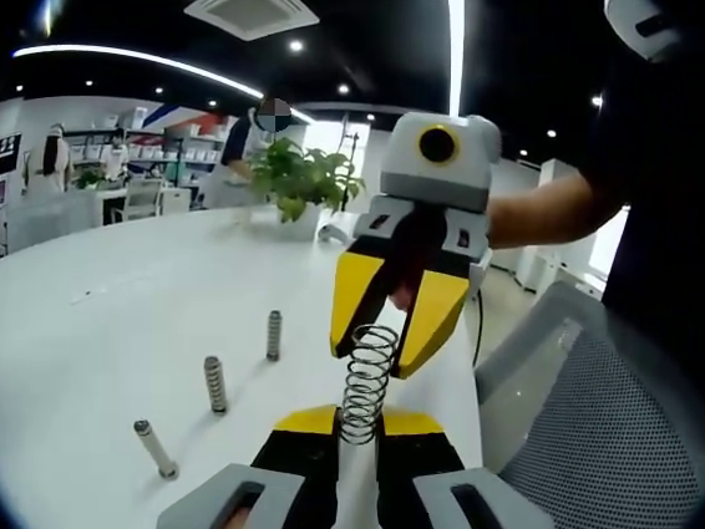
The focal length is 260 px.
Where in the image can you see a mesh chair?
(594,436)

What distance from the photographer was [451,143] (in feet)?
0.486

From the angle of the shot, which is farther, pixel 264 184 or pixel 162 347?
pixel 264 184

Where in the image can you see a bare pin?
(157, 448)

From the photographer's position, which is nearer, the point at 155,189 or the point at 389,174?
the point at 389,174

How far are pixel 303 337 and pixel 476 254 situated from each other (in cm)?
25.6

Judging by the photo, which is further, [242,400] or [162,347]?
[162,347]

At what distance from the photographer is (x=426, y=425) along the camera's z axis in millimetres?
79

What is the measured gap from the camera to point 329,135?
16.051ft

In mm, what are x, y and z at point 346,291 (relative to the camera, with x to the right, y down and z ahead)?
(-2, 10, 100)

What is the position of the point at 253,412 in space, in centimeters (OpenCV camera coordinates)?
(-8.8, 12.7, 19.2)

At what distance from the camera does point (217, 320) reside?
1.042 feet

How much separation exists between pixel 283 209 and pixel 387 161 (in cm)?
64.9

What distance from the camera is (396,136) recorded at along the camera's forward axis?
0.534 feet

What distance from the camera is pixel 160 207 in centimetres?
215.0

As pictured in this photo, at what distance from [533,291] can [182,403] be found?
17.208 ft

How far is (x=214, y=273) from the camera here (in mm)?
468

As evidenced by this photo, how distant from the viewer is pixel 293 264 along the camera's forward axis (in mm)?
598

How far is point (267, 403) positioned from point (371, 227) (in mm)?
181
